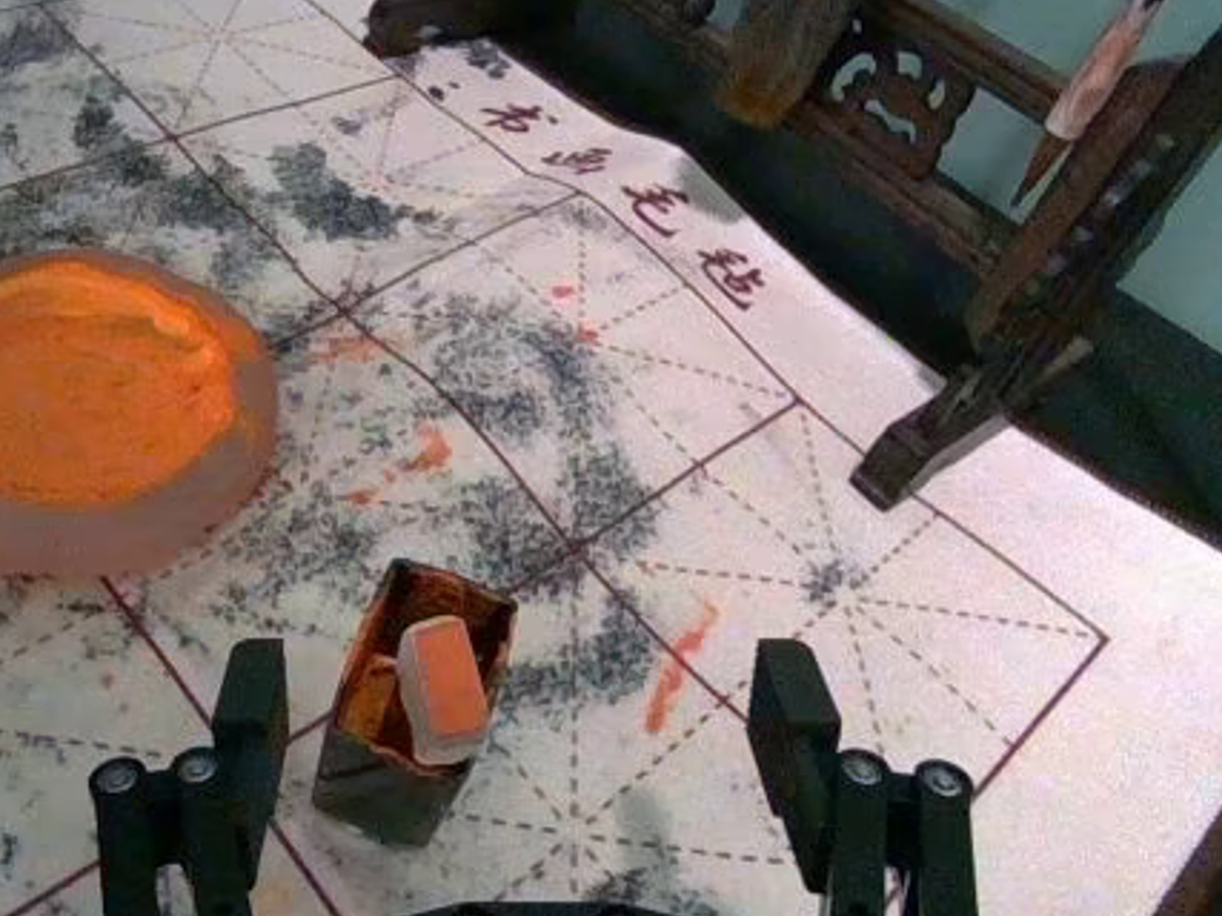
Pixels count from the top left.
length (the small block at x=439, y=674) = 23 millimeters
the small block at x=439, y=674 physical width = 14 millimeters
